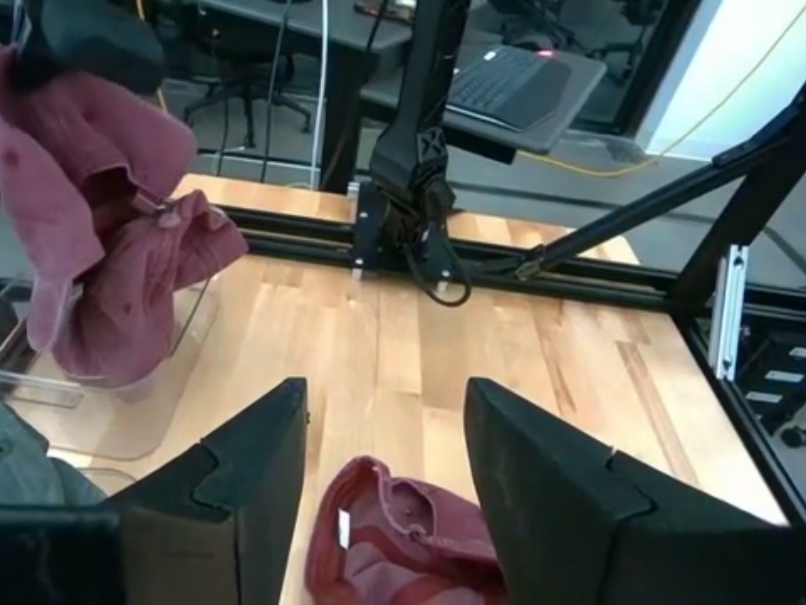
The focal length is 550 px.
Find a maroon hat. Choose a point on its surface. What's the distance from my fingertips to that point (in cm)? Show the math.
Where the fingertips would meet: pixel (378, 402), depth ≈ 11.0 cm
Maroon hat: pixel (178, 244), depth ≈ 42.0 cm
Ahead = object depth − fingertip depth = 42.0 − 11.0 = 31.0 cm
Right of the fingertips ≈ -12.5 cm
Down from the fingertips ≈ -6.8 cm
Total distance = √(ahead² + right² + down²) = √(31.0² + (-12.5)² + (-6.8)²) = 34.1 cm
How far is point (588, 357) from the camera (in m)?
0.623
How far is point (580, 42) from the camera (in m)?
3.232
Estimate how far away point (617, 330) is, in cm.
66.7
